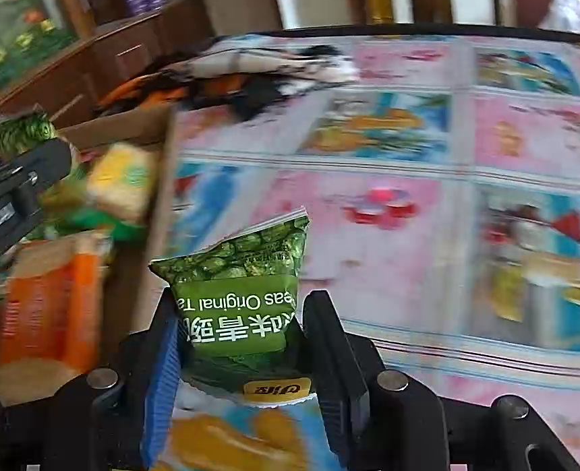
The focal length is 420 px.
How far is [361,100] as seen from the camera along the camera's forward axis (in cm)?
39.1

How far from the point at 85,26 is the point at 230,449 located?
56.33 inches

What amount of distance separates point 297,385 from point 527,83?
1.341 feet

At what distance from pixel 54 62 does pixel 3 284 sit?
1.13 metres

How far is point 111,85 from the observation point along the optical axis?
4.258 feet

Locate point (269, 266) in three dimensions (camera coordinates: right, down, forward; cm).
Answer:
(-0.6, 0.9, 11.4)

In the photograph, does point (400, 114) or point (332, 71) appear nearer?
point (400, 114)

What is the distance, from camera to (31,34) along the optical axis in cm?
100.2

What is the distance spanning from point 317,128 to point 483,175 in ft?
0.51

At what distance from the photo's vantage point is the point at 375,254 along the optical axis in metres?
0.24

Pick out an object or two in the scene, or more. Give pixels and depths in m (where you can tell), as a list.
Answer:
- green pea packet (248,266): 0.114 m
- box (156,199)

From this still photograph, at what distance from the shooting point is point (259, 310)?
0.356 ft

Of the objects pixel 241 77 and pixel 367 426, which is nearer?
pixel 367 426

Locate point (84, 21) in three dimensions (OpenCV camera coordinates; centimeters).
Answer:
(-68.8, -72.3, 114.3)

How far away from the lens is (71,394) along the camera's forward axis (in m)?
0.07

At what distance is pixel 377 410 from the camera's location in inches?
3.06

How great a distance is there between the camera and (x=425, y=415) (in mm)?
71

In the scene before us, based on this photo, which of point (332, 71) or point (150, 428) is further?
point (332, 71)
